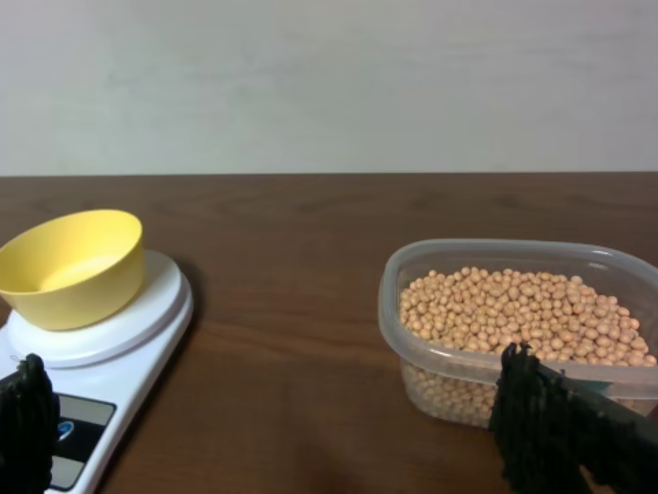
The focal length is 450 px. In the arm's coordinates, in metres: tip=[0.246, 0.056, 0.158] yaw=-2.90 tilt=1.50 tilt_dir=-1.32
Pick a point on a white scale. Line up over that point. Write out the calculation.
White scale: pixel (104, 358)
Spot straight below the gripper: below the picture
Offset right in the picture ~ -0.132 m
Offset up in the picture ~ 0.164 m
Picture right, in the arm's axes = (cos(yaw), sin(yaw)) = (cos(-2.90), sin(-2.90)) = (-0.971, -0.239)
Picture up, in the arm's axes = (-sin(yaw), cos(yaw)) = (0.239, -0.971)
Move = offset right * picture right + offset up * picture up = -0.132 * (-0.971, -0.239) + 0.164 * (0.239, -0.971) = (0.167, -0.128) m
Goal = tip + move = (0.246, 0.056) + (0.167, -0.128) = (0.413, -0.072) m
Length of the move = sqrt(0.167**2 + (-0.128)**2) = 0.210 m
Lined up already (within 0.02 m)? 0.210 >= 0.02, so no
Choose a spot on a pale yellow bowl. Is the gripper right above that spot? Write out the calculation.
Pale yellow bowl: pixel (66, 272)
Spot straight below the gripper: below the picture
Offset right in the picture ~ -0.189 m
Offset up in the picture ~ 0.256 m
Picture right, in the arm's axes = (cos(yaw), sin(yaw)) = (cos(-2.90), sin(-2.90)) = (-0.971, -0.239)
Picture up, in the arm's axes = (-sin(yaw), cos(yaw)) = (0.239, -0.971)
Move = offset right * picture right + offset up * picture up = -0.189 * (-0.971, -0.239) + 0.256 * (0.239, -0.971) = (0.245, -0.203) m
Goal = tip + move = (0.246, 0.056) + (0.245, -0.203) = (0.491, -0.147) m
Length of the move = sqrt(0.245**2 + (-0.203)**2) = 0.318 m
Lined up (within 0.02 m)? 0.318 >= 0.02, so no
